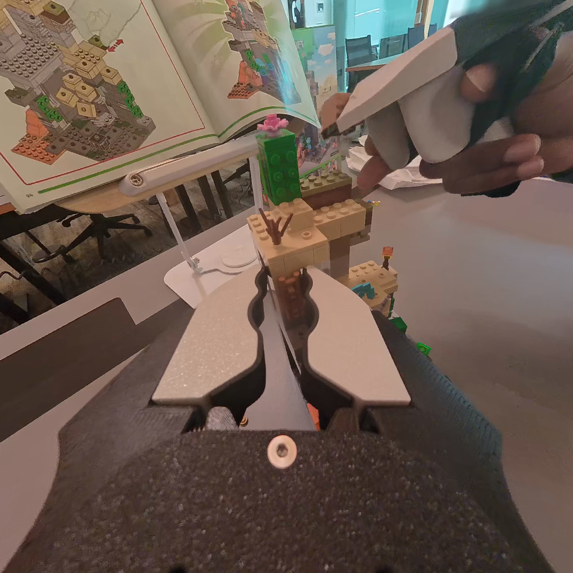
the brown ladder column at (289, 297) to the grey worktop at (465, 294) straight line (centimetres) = 26
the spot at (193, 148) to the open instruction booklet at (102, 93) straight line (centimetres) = 8
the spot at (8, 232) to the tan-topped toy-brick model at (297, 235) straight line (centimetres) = 160
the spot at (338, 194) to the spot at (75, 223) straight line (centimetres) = 327
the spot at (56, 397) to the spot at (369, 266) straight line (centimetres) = 36
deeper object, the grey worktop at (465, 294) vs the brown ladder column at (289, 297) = grey worktop
